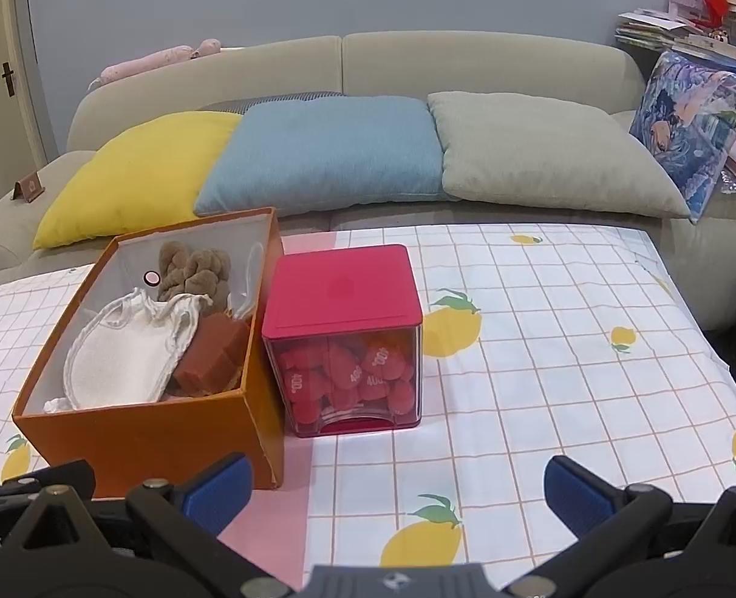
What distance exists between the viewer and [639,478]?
12.29 inches

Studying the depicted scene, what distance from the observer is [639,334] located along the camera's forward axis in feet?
1.493

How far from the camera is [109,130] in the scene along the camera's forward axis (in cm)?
125.9

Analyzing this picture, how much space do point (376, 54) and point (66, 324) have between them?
1.164 metres

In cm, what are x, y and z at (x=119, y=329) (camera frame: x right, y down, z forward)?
(-24.2, 2.4, 39.5)

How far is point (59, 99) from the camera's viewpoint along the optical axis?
1.364 metres

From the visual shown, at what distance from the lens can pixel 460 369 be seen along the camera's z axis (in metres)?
0.436

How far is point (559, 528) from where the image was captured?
28.8 centimetres

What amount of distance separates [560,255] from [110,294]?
588 millimetres

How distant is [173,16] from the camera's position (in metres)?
1.245

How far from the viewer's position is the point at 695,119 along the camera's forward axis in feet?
2.241

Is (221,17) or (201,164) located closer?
(201,164)

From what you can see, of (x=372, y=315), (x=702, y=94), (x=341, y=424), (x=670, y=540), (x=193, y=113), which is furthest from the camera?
(x=193, y=113)

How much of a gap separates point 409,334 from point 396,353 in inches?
0.76

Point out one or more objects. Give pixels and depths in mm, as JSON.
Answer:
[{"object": "orange box", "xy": [146, 433], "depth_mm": 287}, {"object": "cream cloth pouch", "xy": [122, 348], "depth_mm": 381}, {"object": "rust-brown sponge", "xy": [213, 351], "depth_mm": 356}, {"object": "tablecloth", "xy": [559, 336], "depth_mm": 465}, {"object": "red lid", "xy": [344, 288], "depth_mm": 360}, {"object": "brown plush", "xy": [195, 269], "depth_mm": 462}]

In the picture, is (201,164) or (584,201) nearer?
(584,201)

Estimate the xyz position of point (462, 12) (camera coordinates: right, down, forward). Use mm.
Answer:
(287, -959, 1261)

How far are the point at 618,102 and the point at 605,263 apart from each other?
977mm
